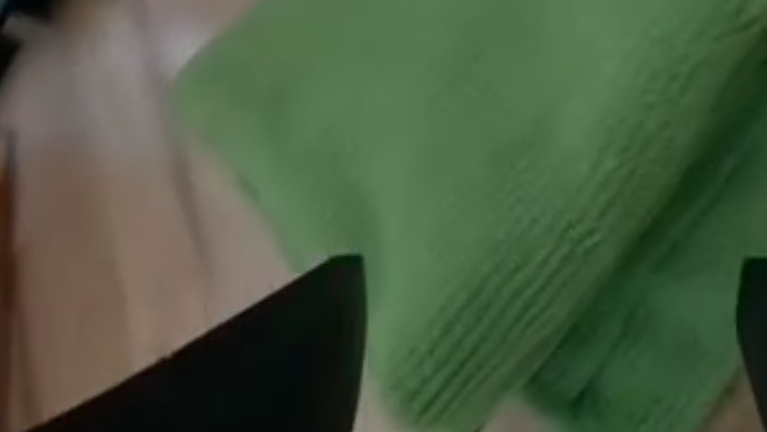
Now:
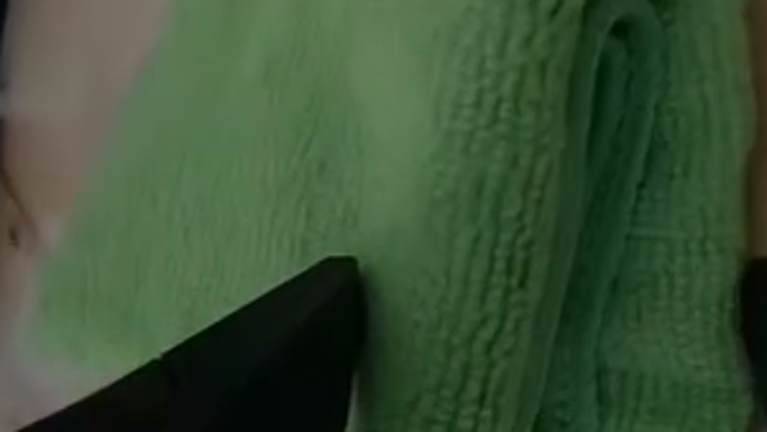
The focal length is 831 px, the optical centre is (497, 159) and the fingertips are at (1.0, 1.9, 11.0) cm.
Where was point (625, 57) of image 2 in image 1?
[761, 78]
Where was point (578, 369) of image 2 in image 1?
[619, 294]
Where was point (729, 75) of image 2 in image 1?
out of view
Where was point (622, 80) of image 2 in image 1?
[750, 94]
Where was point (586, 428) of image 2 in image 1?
[607, 338]
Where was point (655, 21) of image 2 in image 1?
out of view
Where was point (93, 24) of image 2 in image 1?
out of view
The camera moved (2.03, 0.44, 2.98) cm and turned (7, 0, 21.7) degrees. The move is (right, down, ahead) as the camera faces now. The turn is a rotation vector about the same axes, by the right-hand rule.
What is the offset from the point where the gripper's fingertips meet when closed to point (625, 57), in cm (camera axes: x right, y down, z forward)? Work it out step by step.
In image 1: (761, 78)
Lens distortion: small
Without the rotation = (761, 78) rotated by (-7, 0, -21.7) degrees = (729, 87)
Shift in x = 729 − 625 = 104 px
Pixels from centre = 729 − 497 = 232 px
Depth = (focal length × move right − pixels from centre × move ahead) ÷ shift = (831 × 2.03 − 232 × 2.98) ÷ 104 = (1686.93 − 691.36) ÷ 104 = 995.57 ÷ 104 = 9.6 cm
Right of the camera = (x − centre x) × depth ÷ focal length = (625 − 497) × 9.6 ÷ 831 = 1.5 cm
Down from the camera = (y − centre y) × depth ÷ focal length = (57 − 159) × 9.6 ÷ 831 = -1.2 cm
Offset = (right, down, depth) − fingertips = (1.5, -1.2, 9.6) − (1.0, 1.9, 11.0) = (0.5, -3.1, -1.4) cm
Would closing now pinch that exact spot? no
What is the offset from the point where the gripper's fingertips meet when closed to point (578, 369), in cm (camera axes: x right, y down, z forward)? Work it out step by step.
In image 1: (619, 294)
Lens distortion: small
Without the rotation = (619, 294) rotated by (-7, 0, -21.7) degrees = (683, 342)
Shift in x = 683 − 578 = 105 px
Pixels from centre = 683 − 497 = 186 px
Depth = (focal length × move right − pixels from centre × move ahead) ÷ shift = (831 × 2.03 − 186 × 2.98) ÷ 105 = (1686.93 − 554.28) ÷ 105 = 1132.65 ÷ 105 = 10.8 cm
Right of the camera = (x − centre x) × depth ÷ focal length = (578 − 497) × 10.8 ÷ 831 = 1.1 cm
Down from the camera = (y − centre y) × depth ÷ focal length = (369 − 159) × 10.8 ÷ 831 = 2.7 cm
Offset = (right, down, depth) − fingertips = (1.1, 2.7, 10.8) − (1.0, 1.9, 11.0) = (0.1, 0.8, -0.2) cm
Would closing now pinch that exact spot? yes
